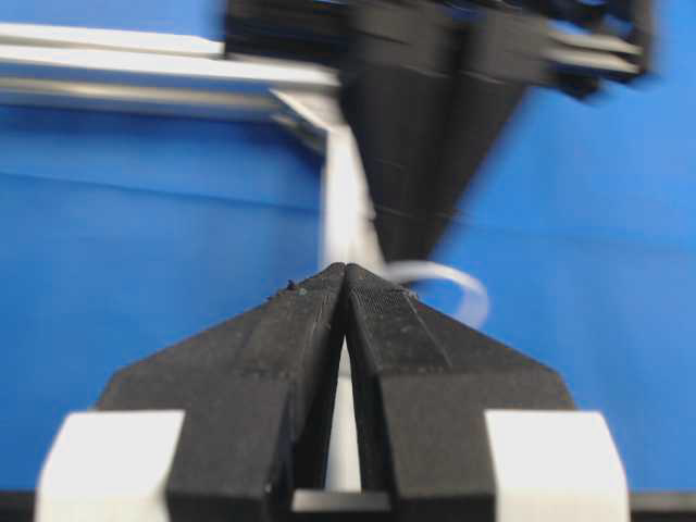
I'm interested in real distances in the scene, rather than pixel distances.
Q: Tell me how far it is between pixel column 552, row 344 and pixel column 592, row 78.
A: Approximately 111 millimeters.
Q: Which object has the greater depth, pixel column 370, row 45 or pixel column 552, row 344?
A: Pixel column 552, row 344.
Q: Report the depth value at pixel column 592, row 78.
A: Approximately 261 millimeters.
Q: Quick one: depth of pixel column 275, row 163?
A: Approximately 343 millimeters.
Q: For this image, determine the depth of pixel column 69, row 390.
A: Approximately 255 millimeters.
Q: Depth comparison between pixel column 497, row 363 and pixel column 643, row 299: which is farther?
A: Pixel column 643, row 299.
